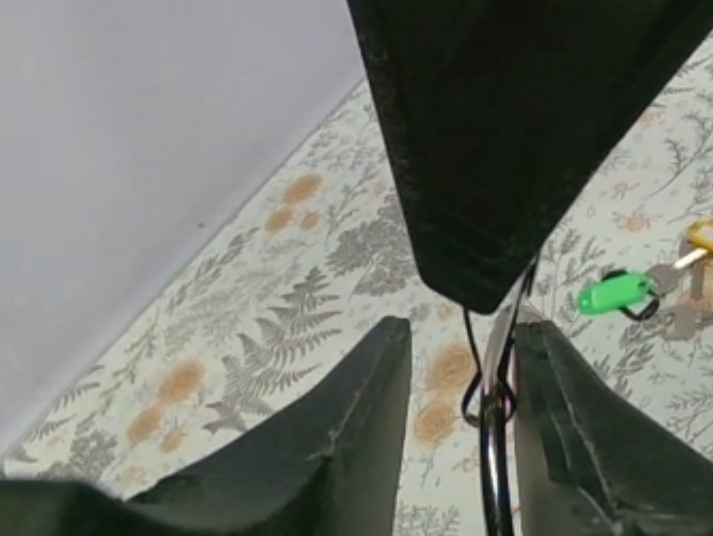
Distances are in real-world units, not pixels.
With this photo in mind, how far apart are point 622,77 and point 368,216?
601 millimetres

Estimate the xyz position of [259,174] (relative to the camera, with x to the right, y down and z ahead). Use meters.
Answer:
(-0.096, -0.095, 0.858)

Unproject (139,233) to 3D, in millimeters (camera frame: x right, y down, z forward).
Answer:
(-194, -32, 788)

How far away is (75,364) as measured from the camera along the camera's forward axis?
76.1cm

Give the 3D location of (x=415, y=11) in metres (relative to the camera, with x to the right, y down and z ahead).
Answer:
(0.007, -0.032, 0.103)

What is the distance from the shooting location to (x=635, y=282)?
0.501 metres

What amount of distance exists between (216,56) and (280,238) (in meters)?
0.193

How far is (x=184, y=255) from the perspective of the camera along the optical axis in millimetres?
813

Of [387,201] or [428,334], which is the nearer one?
[428,334]

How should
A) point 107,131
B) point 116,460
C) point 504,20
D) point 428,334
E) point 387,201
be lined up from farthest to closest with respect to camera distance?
1. point 107,131
2. point 387,201
3. point 116,460
4. point 428,334
5. point 504,20

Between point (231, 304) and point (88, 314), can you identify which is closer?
point (231, 304)

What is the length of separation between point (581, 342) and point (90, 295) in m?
0.458

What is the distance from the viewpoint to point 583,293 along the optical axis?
1.713 ft

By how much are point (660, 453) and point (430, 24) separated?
0.058 meters

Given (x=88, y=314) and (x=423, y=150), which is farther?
(x=88, y=314)

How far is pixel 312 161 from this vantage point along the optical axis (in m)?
0.813

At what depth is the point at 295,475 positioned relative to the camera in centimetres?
8.1

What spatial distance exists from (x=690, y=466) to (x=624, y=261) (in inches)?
18.48

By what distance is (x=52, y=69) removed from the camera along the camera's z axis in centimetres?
70.7

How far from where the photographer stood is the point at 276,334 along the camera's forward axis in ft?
2.142

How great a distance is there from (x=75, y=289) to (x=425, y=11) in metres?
0.705

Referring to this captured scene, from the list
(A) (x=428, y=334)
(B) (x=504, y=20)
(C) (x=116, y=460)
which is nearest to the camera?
(B) (x=504, y=20)

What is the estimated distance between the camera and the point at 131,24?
2.429 ft
